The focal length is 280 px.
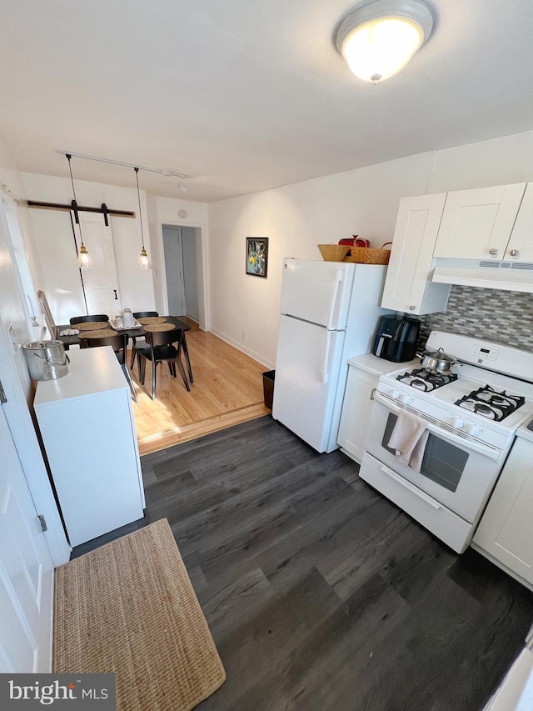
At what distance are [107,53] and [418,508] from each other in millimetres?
2934

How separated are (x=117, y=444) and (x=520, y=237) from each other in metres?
2.52

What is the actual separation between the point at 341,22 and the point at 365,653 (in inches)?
102

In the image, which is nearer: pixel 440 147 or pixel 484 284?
pixel 484 284

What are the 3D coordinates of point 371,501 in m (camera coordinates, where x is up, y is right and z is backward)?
(-1.08, 0.78, -2.07)

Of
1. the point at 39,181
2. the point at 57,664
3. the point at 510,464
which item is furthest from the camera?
the point at 39,181

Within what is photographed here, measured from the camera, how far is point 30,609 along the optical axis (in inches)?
42.4

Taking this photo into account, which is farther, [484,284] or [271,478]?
[271,478]

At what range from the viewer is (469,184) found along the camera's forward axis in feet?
6.35

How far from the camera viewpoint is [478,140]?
6.07 ft

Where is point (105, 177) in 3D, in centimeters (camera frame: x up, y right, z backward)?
(220, -199, -346)

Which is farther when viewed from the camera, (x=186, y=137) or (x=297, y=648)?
(x=186, y=137)

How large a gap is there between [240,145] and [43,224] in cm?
312

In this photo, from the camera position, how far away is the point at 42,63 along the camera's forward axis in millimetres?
1279

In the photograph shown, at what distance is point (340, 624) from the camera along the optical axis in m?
1.39

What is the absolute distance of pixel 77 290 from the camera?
4082mm

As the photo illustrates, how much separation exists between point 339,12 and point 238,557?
2500mm

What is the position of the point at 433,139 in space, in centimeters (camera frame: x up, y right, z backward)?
(144, 112, -187)

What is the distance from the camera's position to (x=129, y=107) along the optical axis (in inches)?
65.0

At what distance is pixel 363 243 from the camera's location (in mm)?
2332

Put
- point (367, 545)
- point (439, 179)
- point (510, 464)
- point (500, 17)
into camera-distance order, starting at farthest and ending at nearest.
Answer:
point (439, 179), point (367, 545), point (510, 464), point (500, 17)

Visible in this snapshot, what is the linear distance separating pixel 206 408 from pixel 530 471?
2.60 metres

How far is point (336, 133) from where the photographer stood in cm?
186
